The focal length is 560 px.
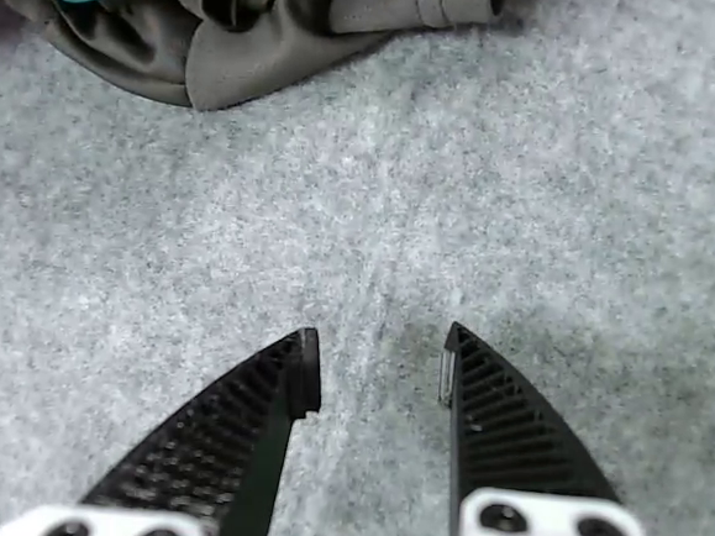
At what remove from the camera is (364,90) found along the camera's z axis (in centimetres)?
15.6

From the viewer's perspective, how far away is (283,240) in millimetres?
158

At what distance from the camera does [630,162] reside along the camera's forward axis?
5.38 inches

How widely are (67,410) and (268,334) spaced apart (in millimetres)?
68

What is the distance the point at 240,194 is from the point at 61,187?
6.4 cm

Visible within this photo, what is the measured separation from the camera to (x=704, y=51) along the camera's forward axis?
135 mm

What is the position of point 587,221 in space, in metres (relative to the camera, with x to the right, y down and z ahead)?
(0.055, -0.011, 0.138)

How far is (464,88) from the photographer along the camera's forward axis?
149mm

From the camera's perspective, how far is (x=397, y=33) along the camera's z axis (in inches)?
6.13

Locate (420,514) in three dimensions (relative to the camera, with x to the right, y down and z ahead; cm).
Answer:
(1.5, 6.0, 14.0)

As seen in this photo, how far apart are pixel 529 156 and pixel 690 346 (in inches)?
2.24

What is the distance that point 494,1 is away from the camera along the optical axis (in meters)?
0.137

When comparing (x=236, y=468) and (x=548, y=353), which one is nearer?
(x=236, y=468)

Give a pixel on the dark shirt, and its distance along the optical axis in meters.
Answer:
(290, 26), 0.142 meters

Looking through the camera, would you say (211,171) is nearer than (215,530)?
No

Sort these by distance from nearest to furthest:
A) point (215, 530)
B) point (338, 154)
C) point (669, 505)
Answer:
point (215, 530) < point (669, 505) < point (338, 154)

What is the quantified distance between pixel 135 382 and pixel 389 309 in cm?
7.8

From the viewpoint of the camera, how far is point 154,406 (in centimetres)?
16.0
